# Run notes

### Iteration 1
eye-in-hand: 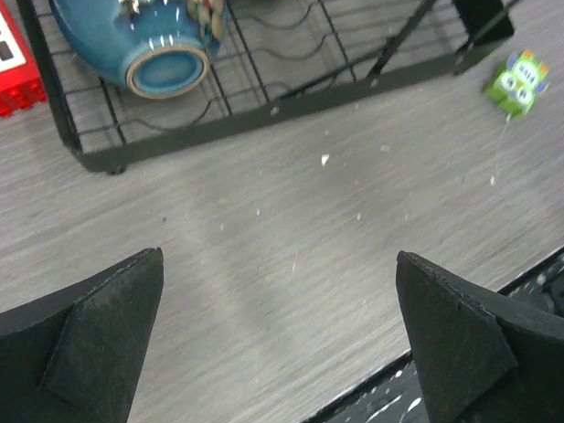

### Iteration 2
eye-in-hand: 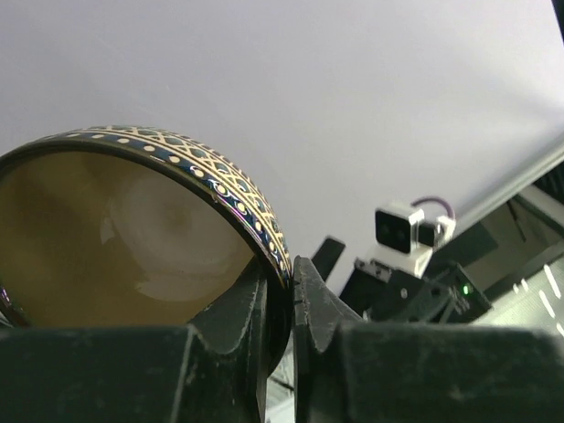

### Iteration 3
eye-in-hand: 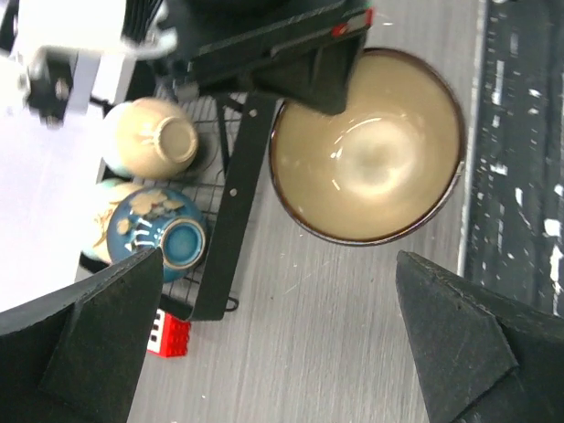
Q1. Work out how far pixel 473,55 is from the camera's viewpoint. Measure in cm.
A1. About 36.3 centimeters

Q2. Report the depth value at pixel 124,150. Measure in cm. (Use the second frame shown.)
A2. About 10.5 centimeters

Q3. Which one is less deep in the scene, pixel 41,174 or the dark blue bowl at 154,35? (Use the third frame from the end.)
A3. The dark blue bowl at 154,35

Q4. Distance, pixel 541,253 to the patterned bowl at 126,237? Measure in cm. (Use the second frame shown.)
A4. About 447.4 centimeters

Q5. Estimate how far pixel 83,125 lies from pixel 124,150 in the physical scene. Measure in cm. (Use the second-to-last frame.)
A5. About 51.2 centimeters

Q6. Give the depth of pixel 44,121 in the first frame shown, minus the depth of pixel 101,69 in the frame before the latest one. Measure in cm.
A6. -18.9 centimeters

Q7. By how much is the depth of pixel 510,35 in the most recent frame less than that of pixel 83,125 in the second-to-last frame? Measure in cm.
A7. 20.4 centimeters

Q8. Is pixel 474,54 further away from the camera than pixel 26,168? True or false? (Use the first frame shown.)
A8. True

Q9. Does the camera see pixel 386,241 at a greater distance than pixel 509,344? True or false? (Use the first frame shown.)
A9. True

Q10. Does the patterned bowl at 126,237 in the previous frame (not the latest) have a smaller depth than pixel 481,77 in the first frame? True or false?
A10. True

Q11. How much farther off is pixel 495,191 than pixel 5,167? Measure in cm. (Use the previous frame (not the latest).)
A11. About 67.4 centimeters

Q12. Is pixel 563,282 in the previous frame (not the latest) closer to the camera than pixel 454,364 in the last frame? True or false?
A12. False

